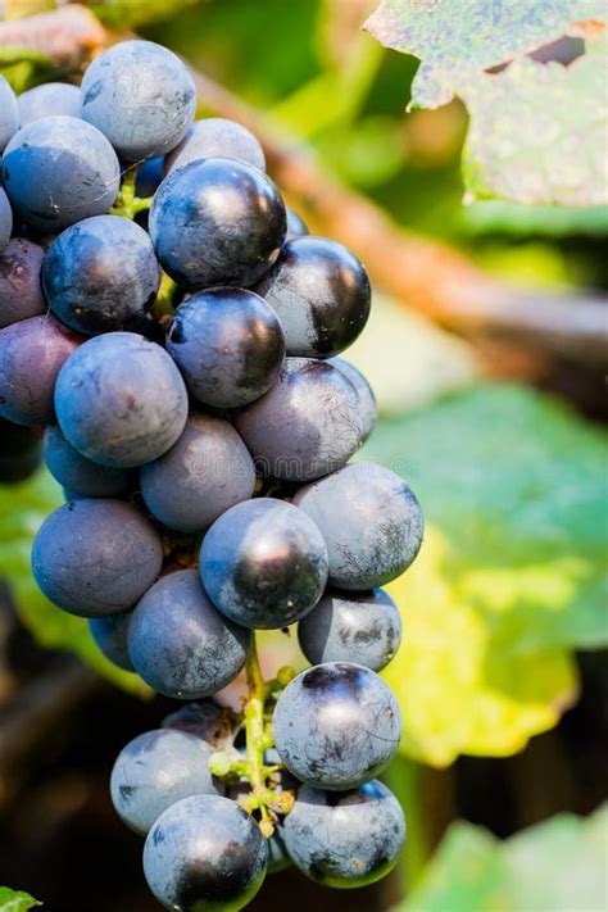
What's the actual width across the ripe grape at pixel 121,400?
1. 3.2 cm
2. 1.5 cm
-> 2. 1.5 cm
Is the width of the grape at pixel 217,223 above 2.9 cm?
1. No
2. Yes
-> 1. No
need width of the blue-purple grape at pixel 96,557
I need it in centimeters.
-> 1.6 cm
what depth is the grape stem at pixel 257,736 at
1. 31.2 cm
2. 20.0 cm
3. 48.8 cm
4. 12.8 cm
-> 2. 20.0 cm
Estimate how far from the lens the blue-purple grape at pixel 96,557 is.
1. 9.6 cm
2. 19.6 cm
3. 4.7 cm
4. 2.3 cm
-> 2. 19.6 cm
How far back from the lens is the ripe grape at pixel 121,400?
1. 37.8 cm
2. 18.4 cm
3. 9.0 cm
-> 2. 18.4 cm
